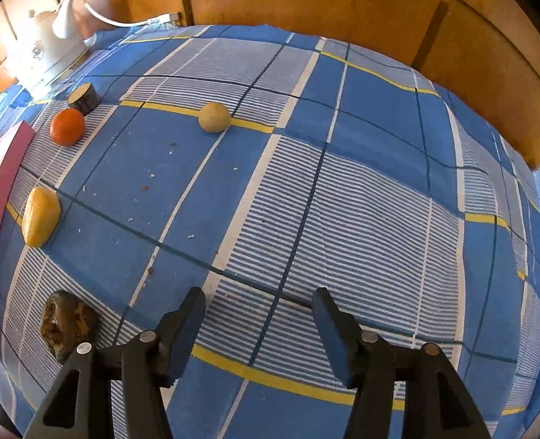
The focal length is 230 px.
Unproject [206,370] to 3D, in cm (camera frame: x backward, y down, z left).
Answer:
(-9.9, 8.1, 3.3)

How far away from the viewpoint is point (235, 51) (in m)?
0.211

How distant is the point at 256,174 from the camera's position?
0.148m

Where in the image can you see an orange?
(66, 127)

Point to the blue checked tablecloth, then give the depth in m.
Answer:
[336,201], 0.144 m

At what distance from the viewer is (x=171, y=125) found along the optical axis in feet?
0.537

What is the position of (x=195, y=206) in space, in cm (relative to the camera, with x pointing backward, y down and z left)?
(-13.7, -0.8, 4.6)

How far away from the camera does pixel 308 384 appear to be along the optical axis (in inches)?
3.90

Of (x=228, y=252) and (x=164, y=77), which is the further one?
(x=164, y=77)

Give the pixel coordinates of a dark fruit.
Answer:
(68, 322)

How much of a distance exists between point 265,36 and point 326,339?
12.82 inches

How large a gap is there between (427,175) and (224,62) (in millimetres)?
227

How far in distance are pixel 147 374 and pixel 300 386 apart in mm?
85

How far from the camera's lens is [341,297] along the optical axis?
12.0 centimetres

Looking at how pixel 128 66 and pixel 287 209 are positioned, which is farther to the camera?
pixel 128 66

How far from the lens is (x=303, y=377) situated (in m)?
0.101

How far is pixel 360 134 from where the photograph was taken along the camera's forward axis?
0.168 m

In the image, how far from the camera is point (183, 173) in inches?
5.78

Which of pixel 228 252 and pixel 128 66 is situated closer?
pixel 228 252

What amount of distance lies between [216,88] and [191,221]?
130 mm
